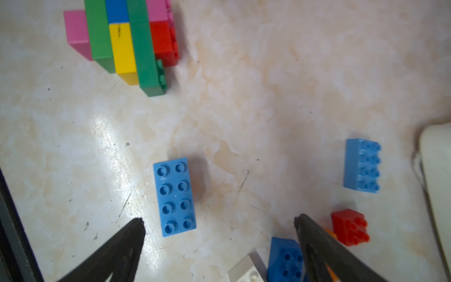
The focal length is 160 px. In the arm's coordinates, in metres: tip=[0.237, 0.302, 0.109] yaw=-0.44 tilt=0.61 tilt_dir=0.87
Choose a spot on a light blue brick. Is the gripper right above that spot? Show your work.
Light blue brick: at (174, 197)
Spot straight below the gripper: (206, 192)
Offset right in the picture ≈ -0.034 m
Offset up in the picture ≈ 0.004 m
Picture right, in the arm's axes = (cos(yaw), sin(yaw)) = (cos(-0.44), sin(-0.44)) = (0.905, -0.426)
Picture up, in the arm's axes = (-sin(yaw), cos(yaw)) = (0.426, 0.905)
Move = offset right × picture right + offset up × picture up = -0.034 × (0.905, -0.426) + 0.004 × (0.426, 0.905) = (-0.029, 0.018) m
New position = tip + move = (0.237, 0.302) + (-0.029, 0.018) = (0.208, 0.320) m
Distance to move = √((-0.029)² + 0.018²) = 0.034 m
Lined up (within 0.02 m)? 0.034 ≥ 0.02, so no
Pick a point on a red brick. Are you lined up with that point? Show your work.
Red brick: at (350, 226)
Spot straight below the gripper: (206, 192)
Offset right in the picture ≈ 0.177 m
Offset up in the picture ≈ -0.037 m
Picture right, in the arm's axes = (cos(yaw), sin(yaw)) = (cos(-0.44), sin(-0.44)) = (0.905, -0.426)
Picture up, in the arm's axes = (-sin(yaw), cos(yaw)) = (0.426, 0.905)
Move = offset right × picture right + offset up × picture up = 0.177 × (0.905, -0.426) + (-0.037) × (0.426, 0.905) = (0.144, -0.109) m
New position = tip + move = (0.237, 0.302) + (0.144, -0.109) = (0.381, 0.193) m
Distance to move = √(0.144² + (-0.109)²) = 0.181 m
Lined up (within 0.02 m)? 0.181 ≥ 0.02, so no
